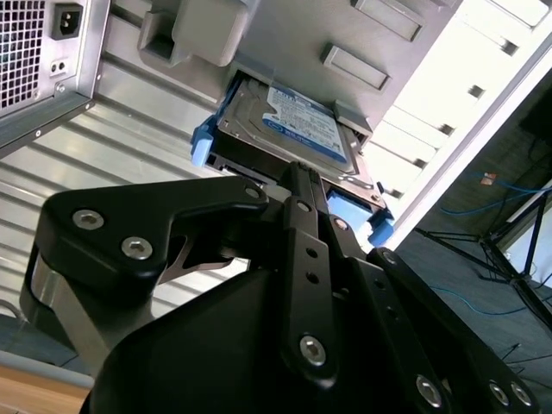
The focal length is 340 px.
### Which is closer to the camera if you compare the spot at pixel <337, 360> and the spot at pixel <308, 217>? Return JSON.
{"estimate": "spot at pixel <337, 360>"}

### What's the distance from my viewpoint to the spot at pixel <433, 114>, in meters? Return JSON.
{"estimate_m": 0.314}

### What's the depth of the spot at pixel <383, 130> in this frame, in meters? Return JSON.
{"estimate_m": 0.324}

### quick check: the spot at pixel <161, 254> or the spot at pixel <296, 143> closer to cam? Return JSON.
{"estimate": "spot at pixel <161, 254>"}

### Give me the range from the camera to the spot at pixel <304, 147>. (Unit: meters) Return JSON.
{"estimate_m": 0.199}

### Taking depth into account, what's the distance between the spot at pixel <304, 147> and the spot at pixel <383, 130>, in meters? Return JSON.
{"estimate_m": 0.156}

